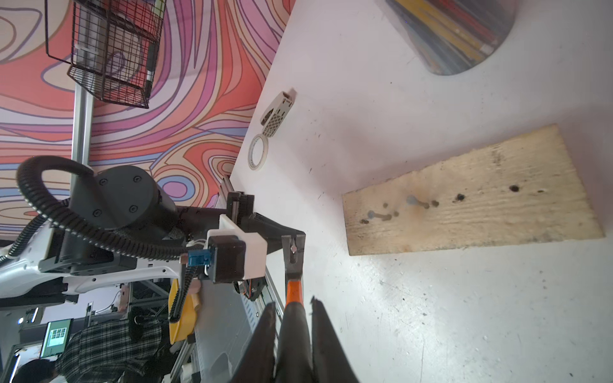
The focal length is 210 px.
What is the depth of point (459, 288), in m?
0.224
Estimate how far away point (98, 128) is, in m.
0.519
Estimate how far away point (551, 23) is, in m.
0.198
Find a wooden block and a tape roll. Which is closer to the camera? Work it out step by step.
Wooden block: pixel (503, 194), depth ≈ 17.9 cm
Tape roll: pixel (262, 137), depth ≈ 57.8 cm
Depths: 17.9 < 57.8
Answer: wooden block
